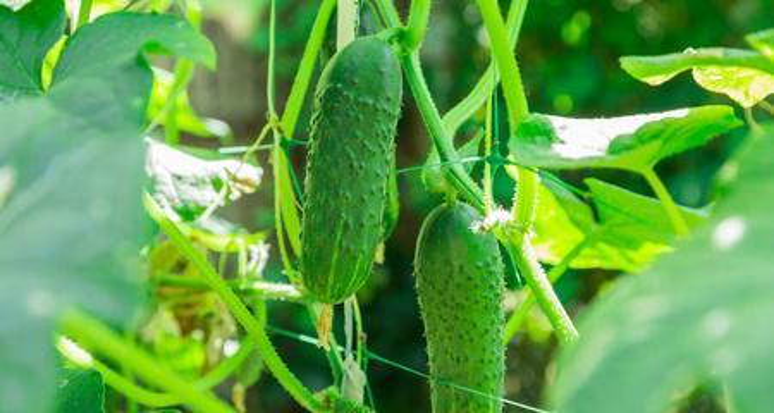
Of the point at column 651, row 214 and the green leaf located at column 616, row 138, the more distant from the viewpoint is the point at column 651, row 214.
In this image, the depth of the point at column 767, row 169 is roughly 71.4 centimeters.
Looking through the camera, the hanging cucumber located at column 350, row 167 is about 95.2 centimeters away.
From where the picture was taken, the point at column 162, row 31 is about 86.1 centimeters away.
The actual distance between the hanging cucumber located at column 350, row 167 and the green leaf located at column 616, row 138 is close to 12.6 centimeters.
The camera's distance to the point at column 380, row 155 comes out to 96.3 centimeters.
